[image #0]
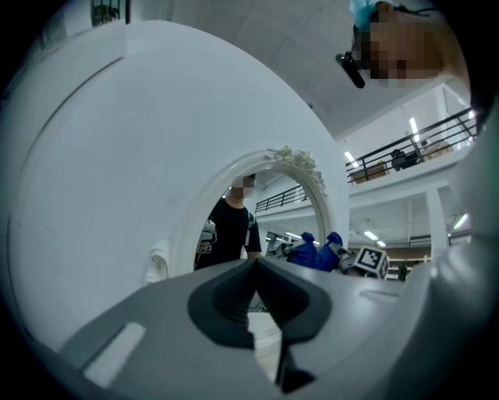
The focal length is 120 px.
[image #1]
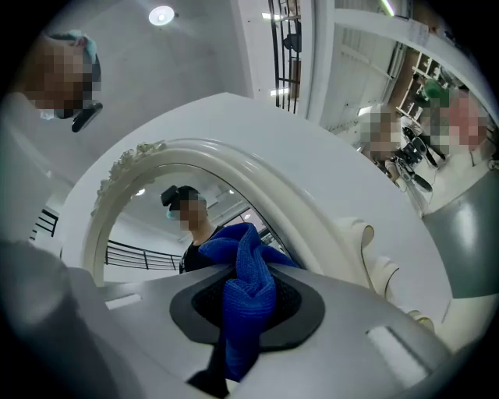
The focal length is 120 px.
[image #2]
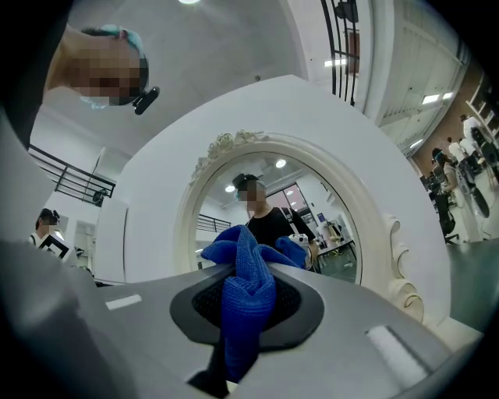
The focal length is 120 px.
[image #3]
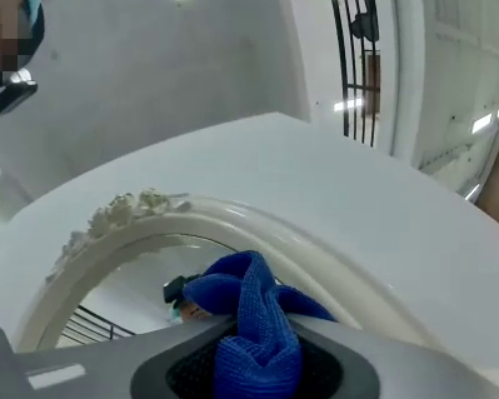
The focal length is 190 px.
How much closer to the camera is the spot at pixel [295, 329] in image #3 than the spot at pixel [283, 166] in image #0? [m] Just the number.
0.305

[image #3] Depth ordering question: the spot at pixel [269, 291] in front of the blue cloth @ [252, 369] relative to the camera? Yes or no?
no

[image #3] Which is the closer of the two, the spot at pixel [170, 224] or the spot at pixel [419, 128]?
spot at pixel [170, 224]

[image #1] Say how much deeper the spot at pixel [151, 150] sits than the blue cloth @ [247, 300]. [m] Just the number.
0.159

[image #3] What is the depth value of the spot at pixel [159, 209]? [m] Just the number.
0.266

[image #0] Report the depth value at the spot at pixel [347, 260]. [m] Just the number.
0.248

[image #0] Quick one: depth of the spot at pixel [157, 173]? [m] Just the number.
0.215

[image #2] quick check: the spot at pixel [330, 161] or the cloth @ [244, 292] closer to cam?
cloth @ [244, 292]

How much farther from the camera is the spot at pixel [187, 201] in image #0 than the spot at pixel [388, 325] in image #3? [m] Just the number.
0.150

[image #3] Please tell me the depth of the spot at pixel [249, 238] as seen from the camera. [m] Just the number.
0.180

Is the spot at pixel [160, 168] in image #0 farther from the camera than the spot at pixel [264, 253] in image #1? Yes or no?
yes

